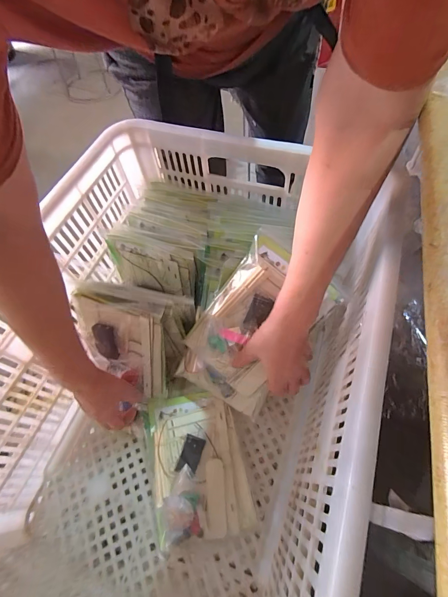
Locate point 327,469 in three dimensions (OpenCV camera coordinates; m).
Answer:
(0.094, 0.155, 0.275)

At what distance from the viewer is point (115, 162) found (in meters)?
0.46

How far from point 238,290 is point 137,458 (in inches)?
13.09

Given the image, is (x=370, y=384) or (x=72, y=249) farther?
(x=72, y=249)

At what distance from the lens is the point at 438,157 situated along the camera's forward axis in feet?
0.75

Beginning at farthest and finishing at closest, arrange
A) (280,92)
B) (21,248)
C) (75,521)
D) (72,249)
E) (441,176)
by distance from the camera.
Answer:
(280,92), (75,521), (72,249), (21,248), (441,176)

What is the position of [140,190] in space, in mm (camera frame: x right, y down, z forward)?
(-145, -186, 526)

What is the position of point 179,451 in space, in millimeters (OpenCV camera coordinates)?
(-73, 250, 498)

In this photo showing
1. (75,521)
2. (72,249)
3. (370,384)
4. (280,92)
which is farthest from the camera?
(280,92)

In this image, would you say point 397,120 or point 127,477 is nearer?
point 397,120

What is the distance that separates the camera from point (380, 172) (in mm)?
285

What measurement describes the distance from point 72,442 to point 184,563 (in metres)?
0.26

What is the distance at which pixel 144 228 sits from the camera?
0.52 m

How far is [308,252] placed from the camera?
33.1 cm

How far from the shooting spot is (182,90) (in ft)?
1.47

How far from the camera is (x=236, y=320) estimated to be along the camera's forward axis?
0.46 m

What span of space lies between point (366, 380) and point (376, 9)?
0.27 metres

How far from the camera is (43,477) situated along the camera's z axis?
50.1 cm

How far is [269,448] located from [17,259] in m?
0.45

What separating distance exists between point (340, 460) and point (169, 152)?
0.46 meters

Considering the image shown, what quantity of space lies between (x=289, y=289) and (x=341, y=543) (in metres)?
0.23

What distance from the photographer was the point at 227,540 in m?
0.44

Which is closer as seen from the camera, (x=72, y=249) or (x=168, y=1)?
(x=168, y=1)
